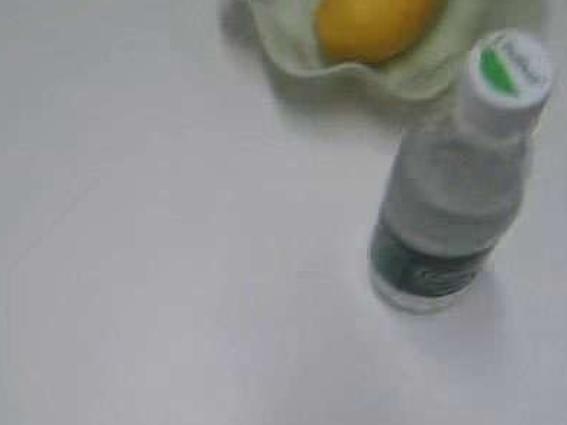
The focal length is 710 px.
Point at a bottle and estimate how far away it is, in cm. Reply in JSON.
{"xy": [453, 196], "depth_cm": 28.5}
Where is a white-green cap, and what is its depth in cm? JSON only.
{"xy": [505, 86], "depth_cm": 24.0}
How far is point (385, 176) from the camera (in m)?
0.42
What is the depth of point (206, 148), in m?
0.41
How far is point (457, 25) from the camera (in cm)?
45.8
